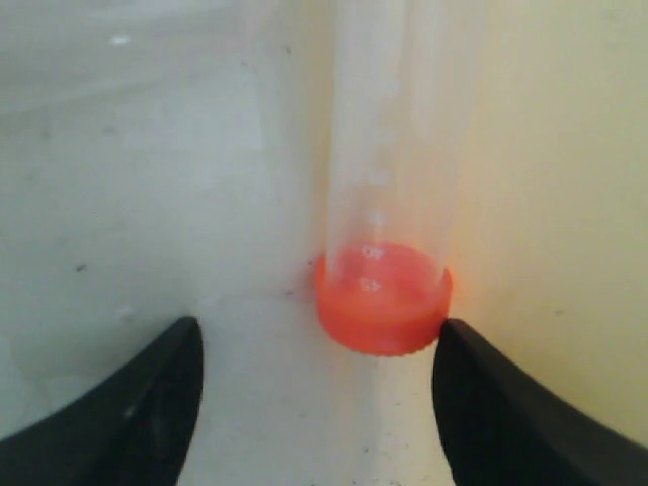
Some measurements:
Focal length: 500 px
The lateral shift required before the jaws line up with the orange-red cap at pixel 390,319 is 1.6 cm to the right.
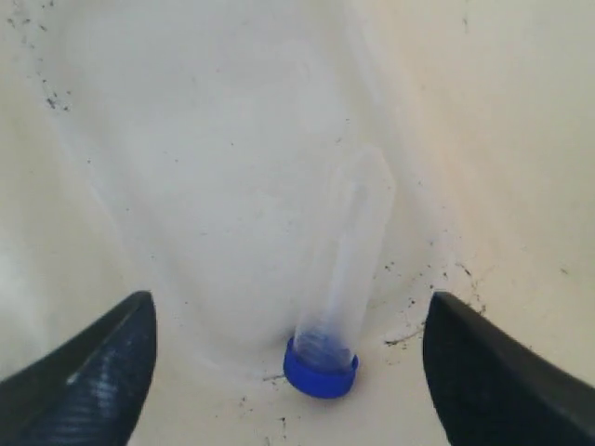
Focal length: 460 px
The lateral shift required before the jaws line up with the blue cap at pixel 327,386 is 1.6 cm to the right.
